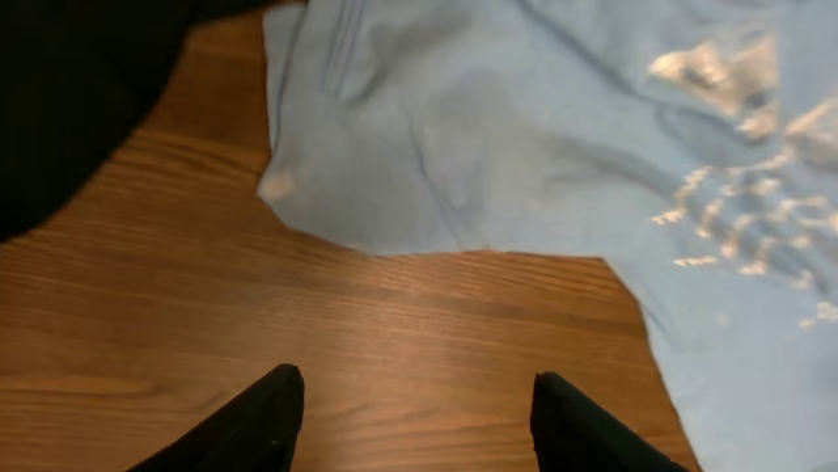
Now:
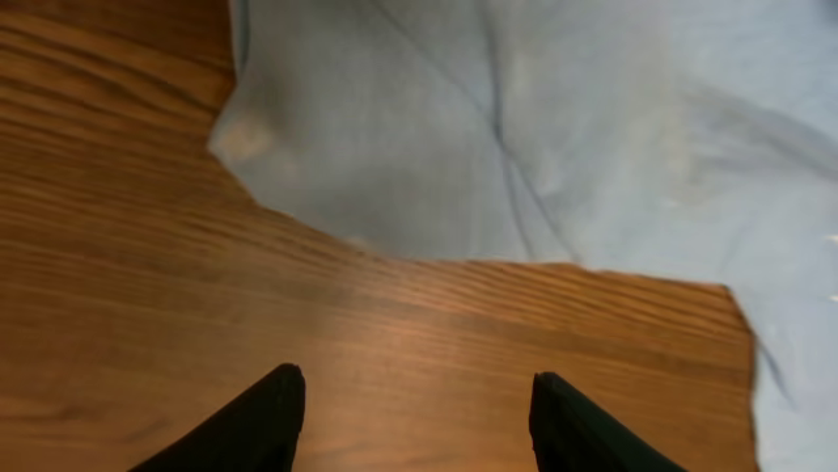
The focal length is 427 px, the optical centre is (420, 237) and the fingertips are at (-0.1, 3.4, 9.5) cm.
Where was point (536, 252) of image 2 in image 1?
[462, 244]
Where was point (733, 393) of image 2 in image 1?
[637, 345]
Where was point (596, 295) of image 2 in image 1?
[514, 274]
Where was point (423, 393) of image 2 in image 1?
[405, 358]
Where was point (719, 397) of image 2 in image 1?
[627, 349]
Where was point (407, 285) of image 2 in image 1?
[384, 275]
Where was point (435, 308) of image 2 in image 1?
[405, 291]
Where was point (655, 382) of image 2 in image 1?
[574, 337]
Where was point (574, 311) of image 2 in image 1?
[501, 286]
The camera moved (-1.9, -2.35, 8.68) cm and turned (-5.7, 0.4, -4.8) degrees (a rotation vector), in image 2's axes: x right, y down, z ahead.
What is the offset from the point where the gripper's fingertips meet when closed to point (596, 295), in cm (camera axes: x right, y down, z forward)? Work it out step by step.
Same point in image 1: (514, 274)
Lens distortion: small
With the camera's turn undone = (514, 274) rotated by (5.7, -0.4, 4.8) degrees = (509, 239)
Parallax in x = 509 - 596 = -87 px
Pixels from centre = 509 - 420 = 89 px
Depth = (focal length * move right - pixels from centre * move ahead) / parallax = (427 * (-1.9) - 89 * 8.68) / (-87) = (-811.3 - 772.52) / (-87) = -1583.82 / (-87) = 18.2 cm
Right of the camera = (x - centre x) * depth / focal length = (596 - 420) * 18.2 / 427 = 7.5 cm
Down from the camera = (y - centre y) * depth / focal length = (295 - 237) * 18.2 / 427 = 2.5 cm
From the fingertips = (right, down, depth) - fingertips = (7.5, 2.5, 18.2) - (-0.1, 3.4, 9.5) = (7.6, -0.9, 8.7) cm
If I closed now, would that point be between the fingertips? no
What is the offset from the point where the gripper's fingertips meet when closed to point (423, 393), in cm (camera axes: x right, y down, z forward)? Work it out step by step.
Same point in image 1: (405, 358)
Lens distortion: small
With the camera's turn undone = (405, 358) rotated by (5.7, -0.4, 4.8) degrees = (394, 312)
Parallax in y = 312 - 393 = -81 px
Pixels from centre = 312 - 237 = 75 px
Depth = (focal length * move down - pixels from centre * move ahead) / parallax = (427 * (-2.35) - 75 * 8.68) / (-81) = (-1003.45 - 651) / (-81) = -1654.45 / (-81) = 20.4 cm
Right of the camera = (x - centre x) * depth / focal length = (423 - 420) * 20.4 / 427 = 0.1 cm
Down from the camera = (y - centre y) * depth / focal length = (393 - 237) * 20.4 / 427 = 7.5 cm
From the fingertips = (right, down, depth) - fingertips = (0.1, 7.5, 20.4) - (-0.1, 3.4, 9.5) = (0.2, 4.1, 10.9) cm
If I closed now, would that point be between the fingertips? no
